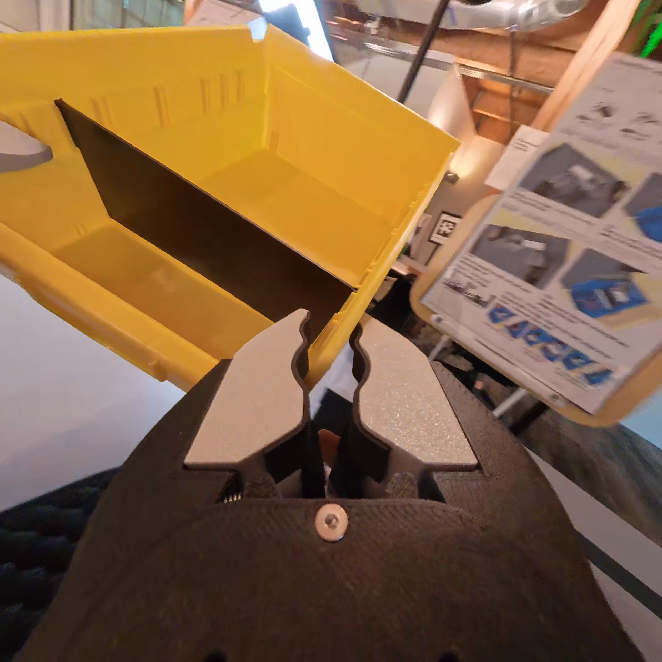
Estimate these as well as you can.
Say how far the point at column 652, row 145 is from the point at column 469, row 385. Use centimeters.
roughly 192 cm
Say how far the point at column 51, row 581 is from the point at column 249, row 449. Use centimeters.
roughly 21 cm
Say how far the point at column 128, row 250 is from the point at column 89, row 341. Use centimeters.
roughly 20 cm
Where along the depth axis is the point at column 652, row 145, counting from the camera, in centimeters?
roughly 37 cm
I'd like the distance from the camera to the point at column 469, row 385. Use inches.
roughly 81 in
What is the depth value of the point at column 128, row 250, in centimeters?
roughly 20 cm
